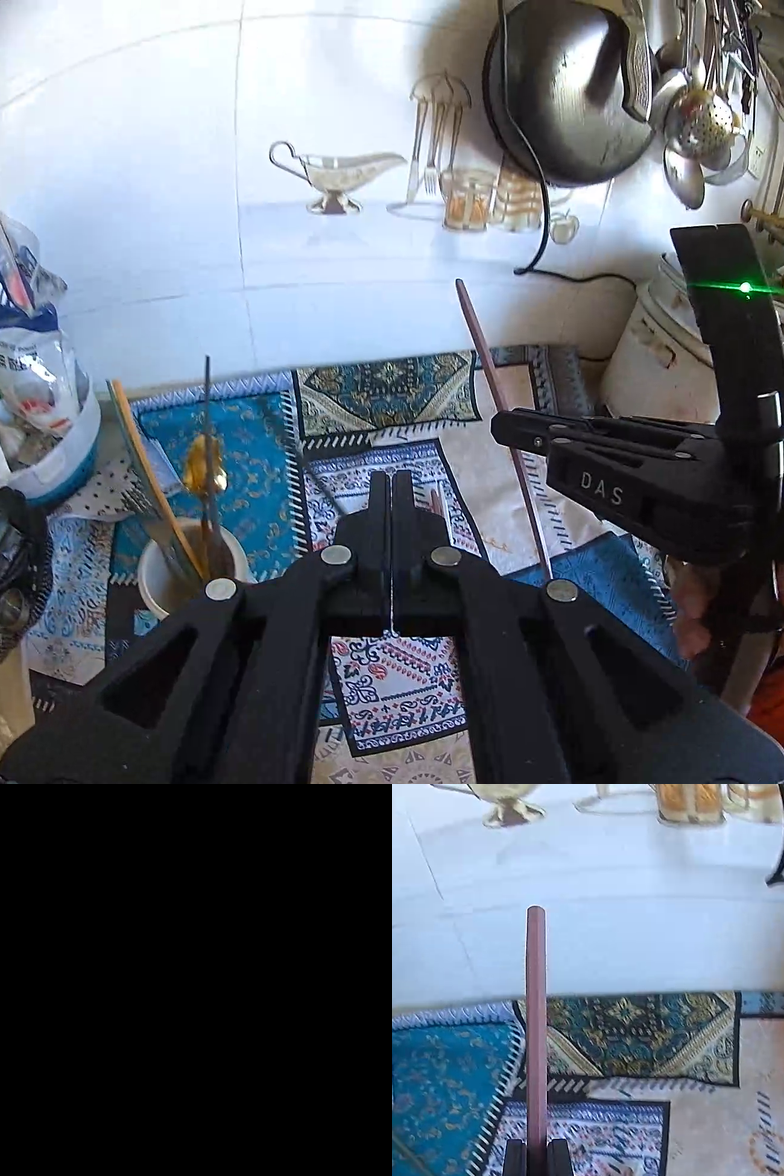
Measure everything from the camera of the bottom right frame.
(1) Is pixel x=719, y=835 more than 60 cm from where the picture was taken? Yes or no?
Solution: no
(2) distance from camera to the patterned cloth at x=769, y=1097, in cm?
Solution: 33.7 cm
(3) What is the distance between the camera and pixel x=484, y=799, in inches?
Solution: 11.3 in
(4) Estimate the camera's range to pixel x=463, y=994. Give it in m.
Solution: 0.436 m
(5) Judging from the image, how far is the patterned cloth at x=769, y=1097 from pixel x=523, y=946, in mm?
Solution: 298 mm
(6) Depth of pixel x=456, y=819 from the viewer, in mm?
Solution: 301 mm
